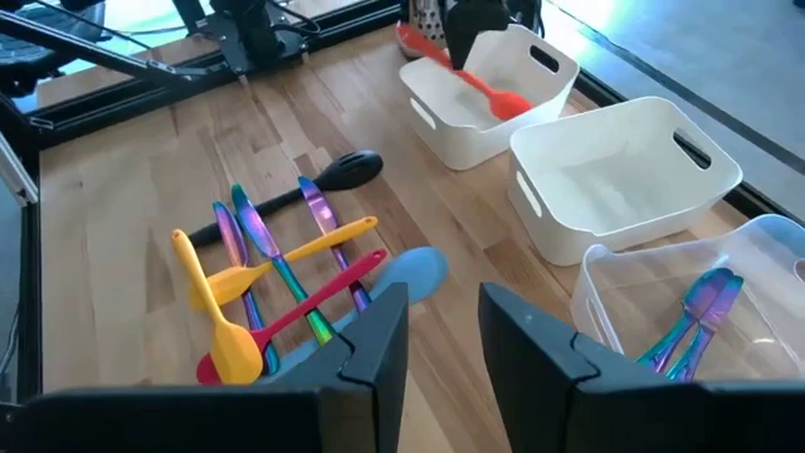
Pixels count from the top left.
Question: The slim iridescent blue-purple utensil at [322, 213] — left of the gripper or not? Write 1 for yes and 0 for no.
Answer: 1

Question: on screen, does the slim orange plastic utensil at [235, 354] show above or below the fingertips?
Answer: Below.

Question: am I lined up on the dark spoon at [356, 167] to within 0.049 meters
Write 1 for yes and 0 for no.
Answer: 0

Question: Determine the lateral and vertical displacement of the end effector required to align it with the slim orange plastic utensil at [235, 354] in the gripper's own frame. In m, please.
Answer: Left by 0.166 meters, down by 0.178 meters.

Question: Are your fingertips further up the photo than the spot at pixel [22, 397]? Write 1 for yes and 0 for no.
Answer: 1.

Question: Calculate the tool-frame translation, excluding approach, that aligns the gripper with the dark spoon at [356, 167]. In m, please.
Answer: Left by 0.078 meters, down by 0.056 meters.

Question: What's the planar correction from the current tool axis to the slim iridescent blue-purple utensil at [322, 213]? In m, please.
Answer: Left by 0.113 meters, down by 0.098 meters.

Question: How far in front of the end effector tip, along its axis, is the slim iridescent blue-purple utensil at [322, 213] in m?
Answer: 0.355 meters.

